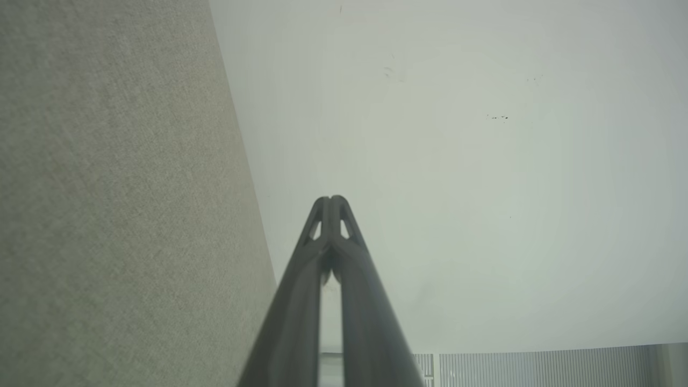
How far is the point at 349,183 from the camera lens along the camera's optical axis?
677 mm

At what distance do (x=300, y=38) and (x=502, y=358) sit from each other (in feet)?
4.41

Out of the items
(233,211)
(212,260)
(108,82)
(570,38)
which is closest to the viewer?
(108,82)

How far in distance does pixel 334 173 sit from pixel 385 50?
297mm

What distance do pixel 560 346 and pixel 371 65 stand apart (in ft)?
4.42

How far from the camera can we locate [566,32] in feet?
1.59

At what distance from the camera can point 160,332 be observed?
0.20 m

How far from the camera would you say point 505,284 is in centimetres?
88.7

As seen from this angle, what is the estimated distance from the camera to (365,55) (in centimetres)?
50.6

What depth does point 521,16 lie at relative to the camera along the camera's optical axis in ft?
1.55

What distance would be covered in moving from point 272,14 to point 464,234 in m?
0.74

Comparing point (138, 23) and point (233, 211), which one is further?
point (233, 211)

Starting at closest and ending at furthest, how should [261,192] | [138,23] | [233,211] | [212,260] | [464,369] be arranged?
[138,23], [212,260], [233,211], [261,192], [464,369]

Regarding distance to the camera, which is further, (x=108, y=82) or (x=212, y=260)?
(x=212, y=260)

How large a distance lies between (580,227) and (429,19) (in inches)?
30.55

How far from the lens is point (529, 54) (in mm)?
508

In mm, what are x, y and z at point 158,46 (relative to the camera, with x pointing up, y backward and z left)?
(108, -200, 142)

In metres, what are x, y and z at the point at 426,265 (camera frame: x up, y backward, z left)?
(-0.266, -0.868, -0.278)

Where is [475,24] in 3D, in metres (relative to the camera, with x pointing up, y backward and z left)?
(0.297, -0.480, -0.247)

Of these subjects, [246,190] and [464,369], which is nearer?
[246,190]

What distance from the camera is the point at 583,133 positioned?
23.88 inches

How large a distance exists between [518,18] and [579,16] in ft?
0.39

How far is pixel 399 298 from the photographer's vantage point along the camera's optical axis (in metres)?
0.97
